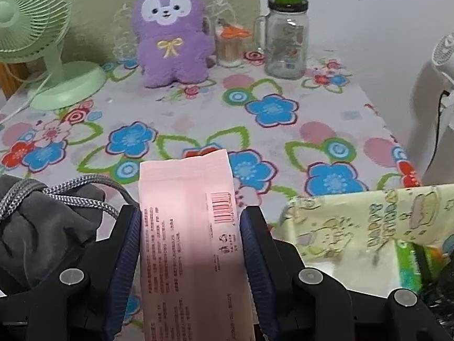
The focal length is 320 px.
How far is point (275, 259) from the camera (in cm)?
8.4
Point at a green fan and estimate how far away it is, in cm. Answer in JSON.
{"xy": [12, 11], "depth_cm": 40.9}
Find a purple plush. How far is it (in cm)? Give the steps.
Location: (172, 26)
Edges: (134, 32), (204, 24)
Size in pixels = √((204 − 134)² + (32 − 24)²) = 70 px
Actual size ≈ 12.9 cm
Depth = focal length × actual size / size in pixels = 320 × 12.9 / 70 = 59.0 cm
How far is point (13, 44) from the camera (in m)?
0.45
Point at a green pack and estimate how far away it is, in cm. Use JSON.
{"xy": [414, 263], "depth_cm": 20.8}
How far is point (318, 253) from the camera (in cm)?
25.1
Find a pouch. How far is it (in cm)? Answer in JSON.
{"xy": [35, 236], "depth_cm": 11.1}
